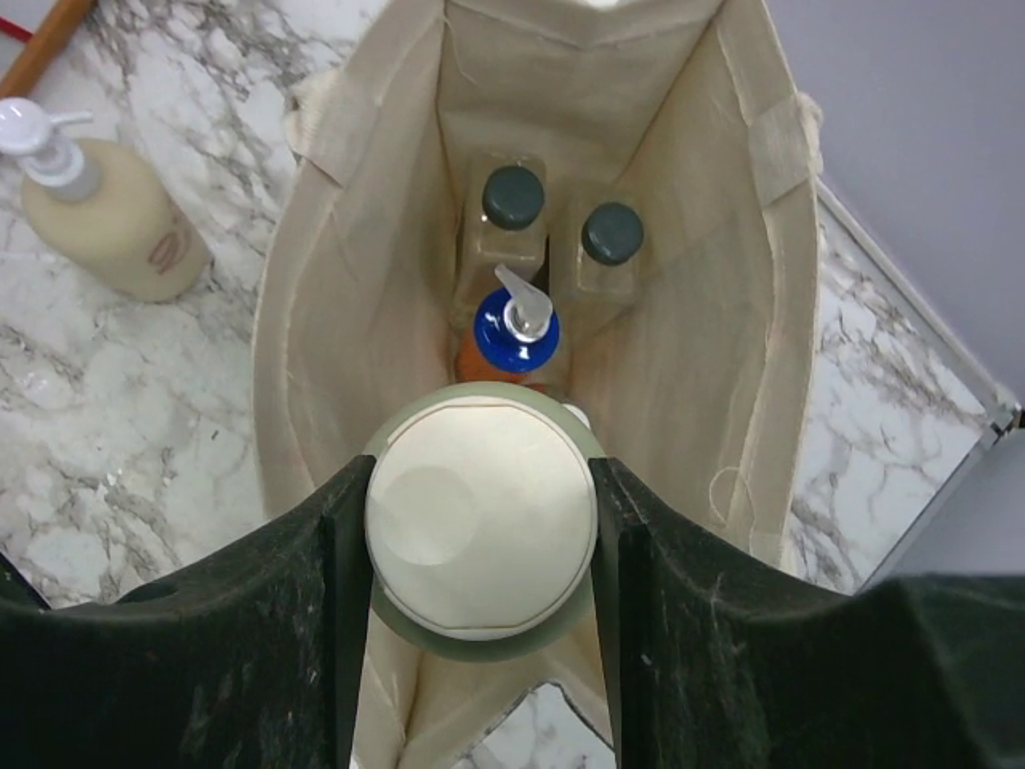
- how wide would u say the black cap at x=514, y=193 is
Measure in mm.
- About 35 millimeters
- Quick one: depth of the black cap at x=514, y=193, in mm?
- About 365 millimeters
